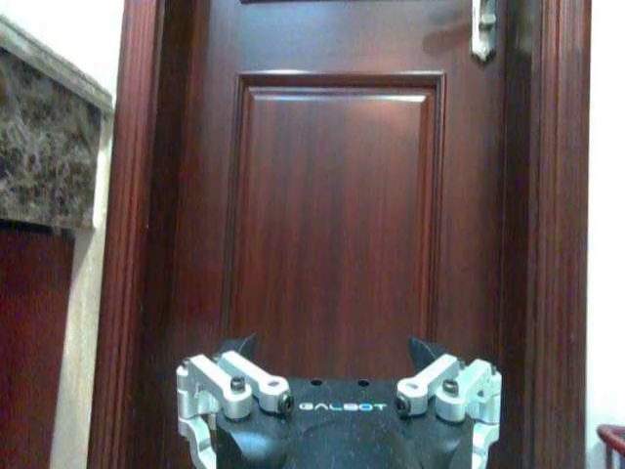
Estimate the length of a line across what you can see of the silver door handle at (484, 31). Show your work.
Physical size ~ 4.6 cm
Edge pixels: (472, 31), (496, 31)
Apparent size = 496 - 472 = 24 px
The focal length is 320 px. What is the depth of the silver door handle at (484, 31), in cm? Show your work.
Distance from the camera = focal length * physical size / apparent size = 320 * 4.6 / 24 = 61.3 cm
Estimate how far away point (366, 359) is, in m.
0.633
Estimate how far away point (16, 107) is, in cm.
46.4
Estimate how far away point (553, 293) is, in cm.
48.7
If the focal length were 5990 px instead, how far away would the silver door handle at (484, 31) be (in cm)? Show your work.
Distance from the camera = focal length * physical size / apparent size = 5990 * 4.6 / 24 = 1148.1 cm
